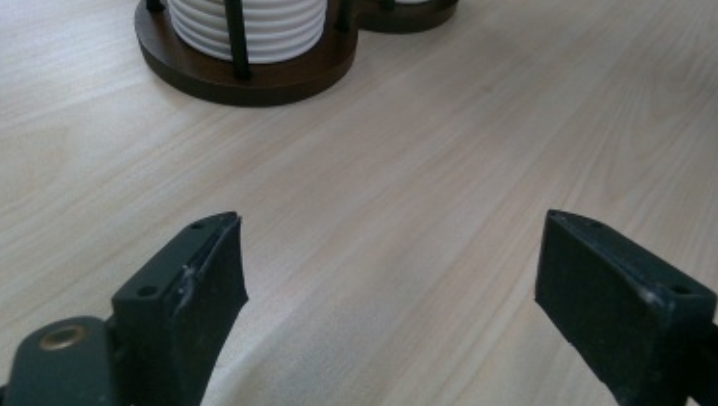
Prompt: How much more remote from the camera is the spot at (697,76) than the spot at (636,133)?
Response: 5.3cm

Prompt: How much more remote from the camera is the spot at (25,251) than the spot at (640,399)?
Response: 6.6cm

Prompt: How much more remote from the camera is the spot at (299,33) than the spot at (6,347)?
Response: 7.6cm

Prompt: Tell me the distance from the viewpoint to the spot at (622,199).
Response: 19.5cm

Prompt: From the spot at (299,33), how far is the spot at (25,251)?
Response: 13.6cm

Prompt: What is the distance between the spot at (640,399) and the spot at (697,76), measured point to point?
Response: 30.5cm

